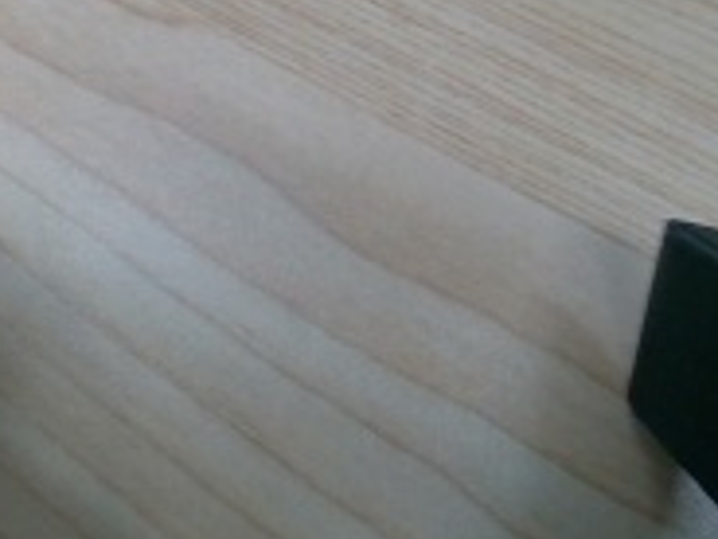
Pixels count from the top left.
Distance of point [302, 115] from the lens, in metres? Approximately 0.121 m
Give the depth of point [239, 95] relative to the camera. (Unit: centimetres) Approximately 12.1 cm
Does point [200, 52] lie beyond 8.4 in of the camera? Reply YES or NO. NO
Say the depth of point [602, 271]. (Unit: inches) Approximately 4.6 in
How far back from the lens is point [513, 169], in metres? Approximately 0.122 m
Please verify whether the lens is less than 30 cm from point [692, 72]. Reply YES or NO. YES
